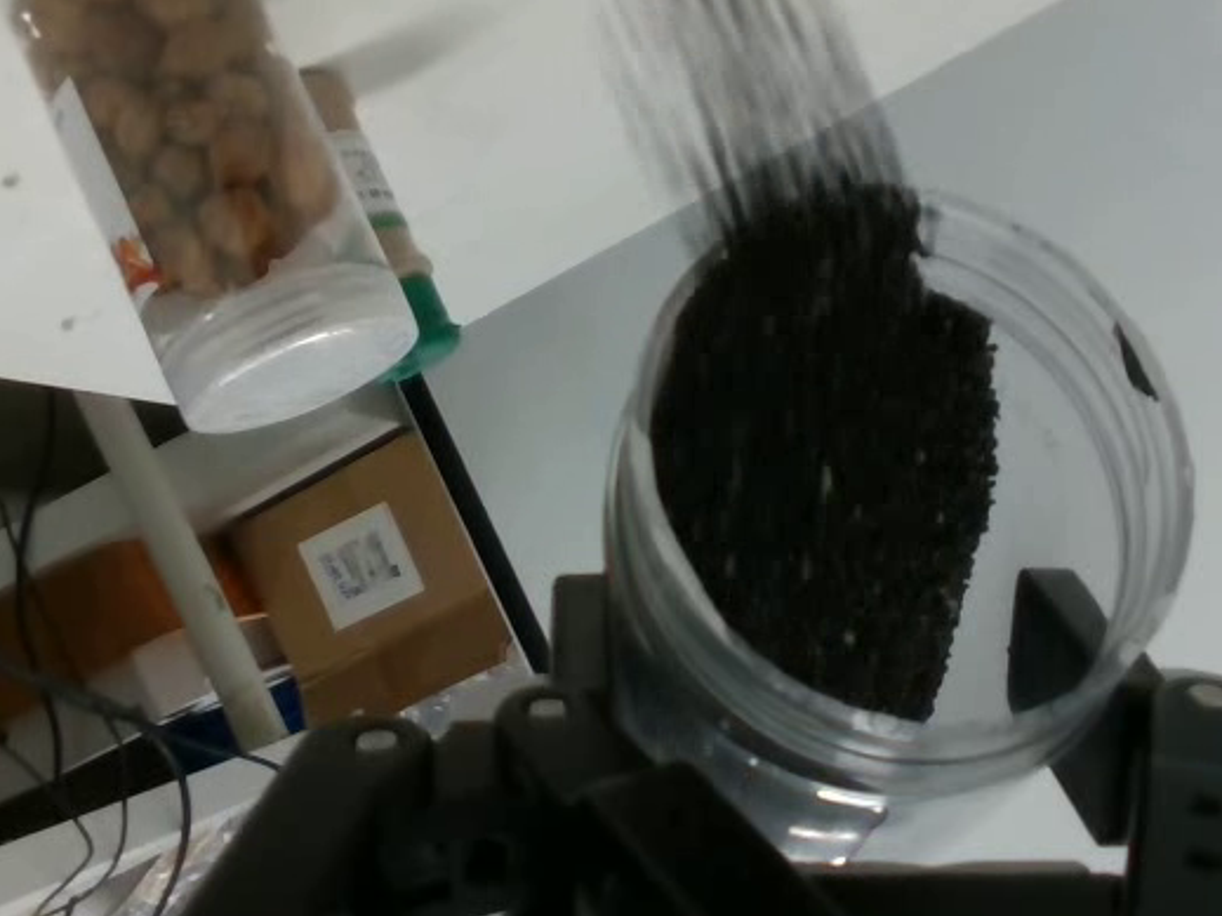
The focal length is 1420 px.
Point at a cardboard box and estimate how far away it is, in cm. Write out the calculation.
Location: (361, 566)
Endpoints: (322, 481), (419, 698)
Apparent size = sqrt((419 - 322)**2 + (698 - 481)**2) = 238 px
True size ~ 23.5 cm
Distance = focal length * true size / apparent size = 1420 * 23.5 / 238 = 140.2 cm
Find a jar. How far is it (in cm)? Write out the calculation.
Location: (274, 312)
Endpoints: (96, 217), (313, 115)
Apparent size = sqrt((313 - 96)**2 + (217 - 115)**2) = 240 px
True size ~ 6.1 cm
Distance = focal length * true size / apparent size = 1420 * 6.1 / 240 = 36.1 cm
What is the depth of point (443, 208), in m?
0.65
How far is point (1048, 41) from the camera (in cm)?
84.9
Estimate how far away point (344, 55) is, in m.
0.47
